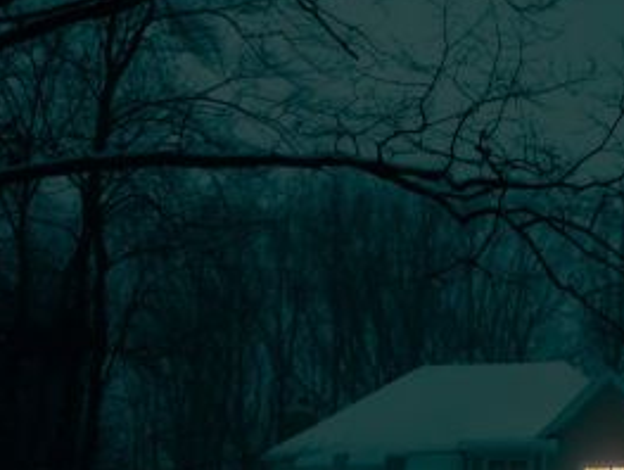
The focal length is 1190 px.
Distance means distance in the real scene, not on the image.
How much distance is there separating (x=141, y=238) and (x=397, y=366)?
19918mm

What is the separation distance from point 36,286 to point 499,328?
54.2 ft

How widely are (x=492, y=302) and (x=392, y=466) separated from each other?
11.3 m

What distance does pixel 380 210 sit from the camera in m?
40.9

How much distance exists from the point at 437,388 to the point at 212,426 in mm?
11547

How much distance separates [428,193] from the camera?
8209 millimetres

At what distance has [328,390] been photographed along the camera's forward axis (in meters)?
40.6

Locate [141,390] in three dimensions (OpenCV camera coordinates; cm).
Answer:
(-600, 551, 4262)

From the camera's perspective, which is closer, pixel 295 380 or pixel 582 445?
pixel 582 445

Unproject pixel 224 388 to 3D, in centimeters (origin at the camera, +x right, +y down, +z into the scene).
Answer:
(-300, 525, 4100)

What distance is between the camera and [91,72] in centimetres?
1822

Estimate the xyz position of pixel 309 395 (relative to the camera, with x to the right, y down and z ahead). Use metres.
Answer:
(-0.09, 5.33, 39.55)

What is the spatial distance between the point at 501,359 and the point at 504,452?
33.5ft

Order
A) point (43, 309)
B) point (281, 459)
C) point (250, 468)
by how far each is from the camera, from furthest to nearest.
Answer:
point (250, 468)
point (281, 459)
point (43, 309)

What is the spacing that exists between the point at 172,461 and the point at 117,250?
23.5 metres

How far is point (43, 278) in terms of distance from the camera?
1140 inches

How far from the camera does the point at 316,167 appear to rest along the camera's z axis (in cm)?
845

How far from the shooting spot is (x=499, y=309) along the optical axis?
39.3m

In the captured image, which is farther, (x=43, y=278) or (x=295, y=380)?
(x=295, y=380)

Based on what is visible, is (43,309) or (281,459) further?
(281,459)

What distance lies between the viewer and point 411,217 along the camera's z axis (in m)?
40.6

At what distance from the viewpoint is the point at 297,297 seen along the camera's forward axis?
40383 millimetres

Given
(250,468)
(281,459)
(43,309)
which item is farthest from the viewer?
(250,468)
